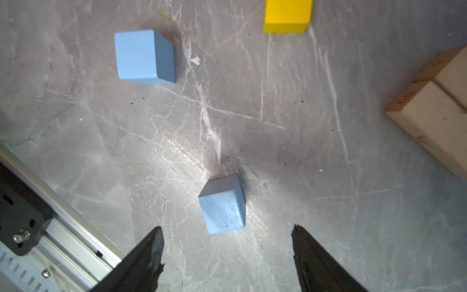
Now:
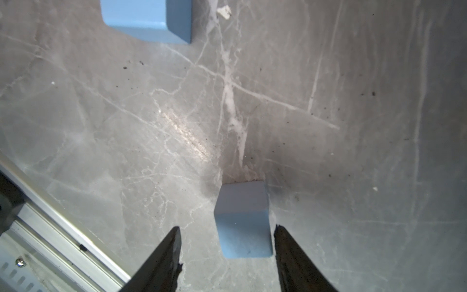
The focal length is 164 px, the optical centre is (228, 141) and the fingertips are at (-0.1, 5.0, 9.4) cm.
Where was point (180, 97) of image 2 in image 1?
[171, 119]
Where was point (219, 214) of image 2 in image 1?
[201, 198]
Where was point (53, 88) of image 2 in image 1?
[80, 123]
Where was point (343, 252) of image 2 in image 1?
[310, 228]
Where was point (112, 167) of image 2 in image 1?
[123, 178]
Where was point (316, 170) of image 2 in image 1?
[275, 161]
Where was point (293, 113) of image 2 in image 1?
[251, 121]
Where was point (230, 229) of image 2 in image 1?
[210, 209]
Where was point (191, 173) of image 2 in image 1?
[183, 175]
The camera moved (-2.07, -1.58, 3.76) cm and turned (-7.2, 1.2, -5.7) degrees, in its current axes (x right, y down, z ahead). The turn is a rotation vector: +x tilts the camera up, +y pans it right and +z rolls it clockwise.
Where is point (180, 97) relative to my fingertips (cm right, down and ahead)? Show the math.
In image 1: (171, 119)
Lens distortion: small
Corrected for the turn = (171, 119) rotated by (7.2, -1.2, 5.7) degrees = (169, 91)
Shift in x = 169 - 180 = -11 px
Pixels from centre = 169 - 228 = -59 px
Depth = (focal length * move right - pixels from centre * move ahead) / shift = (164 * (-2.07) - (-59) * 3.76) / (-11) = (-339.48 - (-221.84)) / (-11) = -117.64 / (-11) = 10.7 cm
Right of the camera = (x - centre x) * depth / focal length = (180 - 228) * 10.7 / 164 = -3.1 cm
Down from the camera = (y - centre y) * depth / focal length = (97 - 141) * 10.7 / 164 = -2.9 cm
Offset = (right, down, depth) - fingertips = (-3.1, -2.9, 10.7) - (-0.1, 5.0, 9.4) = (-3.0, -7.9, 1.3) cm
Is that point where the fingertips would close? no
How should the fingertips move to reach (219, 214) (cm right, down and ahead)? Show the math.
In image 1: (201, 198)
Lens distortion: small
Corrected for the turn = (201, 198) rotated by (7.2, -1.2, 5.7) degrees = (194, 173)
Shift in y = 173 - 214 = -41 px
Pixels from centre = 173 - 141 = 32 px
Depth = (focal length * move down - pixels from centre * move ahead) / shift = (164 * (-1.58) - 32 * 3.76) / (-41) = (-259.12 - 120.32) / (-41) = -379.44 / (-41) = 9.3 cm
Right of the camera: about -0.5 cm
Down from the camera: about 3.8 cm
Offset = (right, down, depth) - fingertips = (-0.5, 3.8, 9.3) - (-0.1, 5.0, 9.4) = (-0.4, -1.2, -0.1) cm
Is that point where the fingertips would close? maybe
